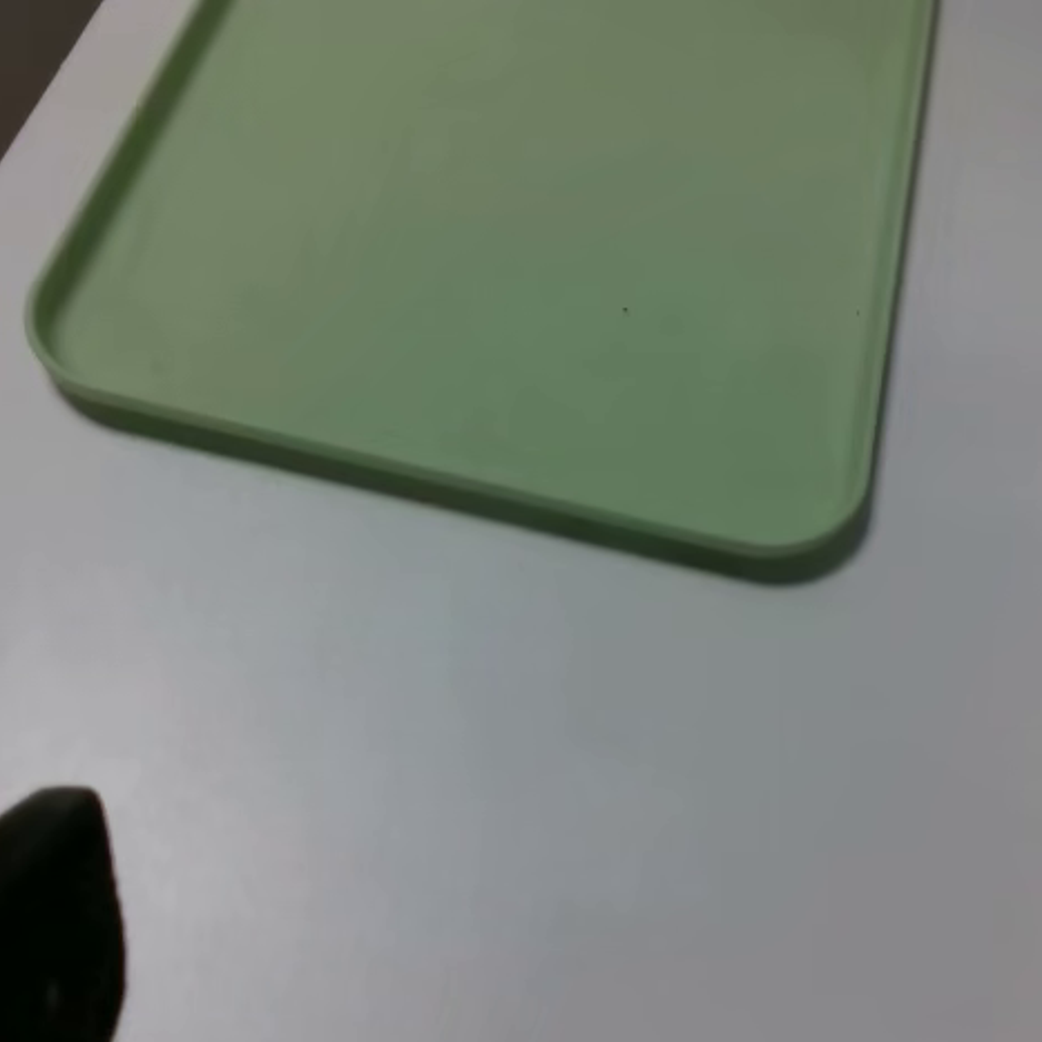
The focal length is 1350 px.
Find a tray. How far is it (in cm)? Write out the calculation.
Position in the image: (547, 262)
Edge pixels: (94, 185), (892, 294)
Apparent size = √((892 − 94)² + (294 − 185)²) = 805 px
Real size ≈ 26.7 cm
Depth = focal length × real size / apparent size = 1350 × 26.7 / 805 = 44.8 cm
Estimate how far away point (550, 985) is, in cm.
33.6
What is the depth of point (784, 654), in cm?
38.8
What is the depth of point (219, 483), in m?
0.402
